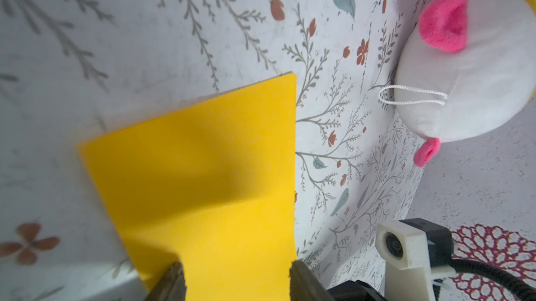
Sweeping left in the camera image, does the gripper travel away from or toward the pink-and-white plush toy?
Answer: away from
As a diptych made by cutting this image in two, which panel omits the pink-and-white plush toy, right or left?
Answer: left
